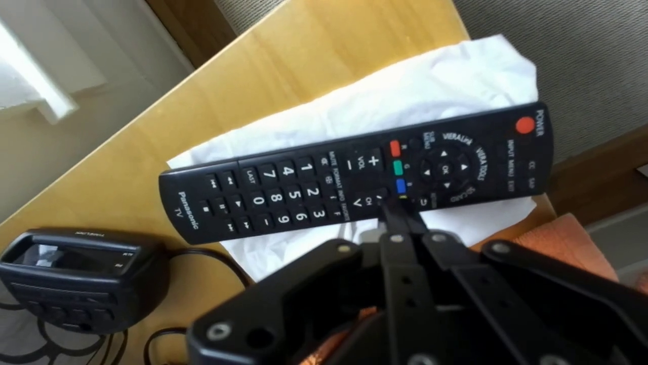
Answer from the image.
Guess how far point [259, 328] is from the lens. Answer: The depth is 87 mm.
Quick one: depth of point [455, 129]? Answer: Depth: 182 mm.
What's the extra depth of point [228, 284] beyond point [535, 194]? Answer: Just about 82 mm.
Camera distance of point [412, 165]? Answer: Roughly 193 mm.
what depth is point [509, 195] at Answer: About 191 mm from the camera.
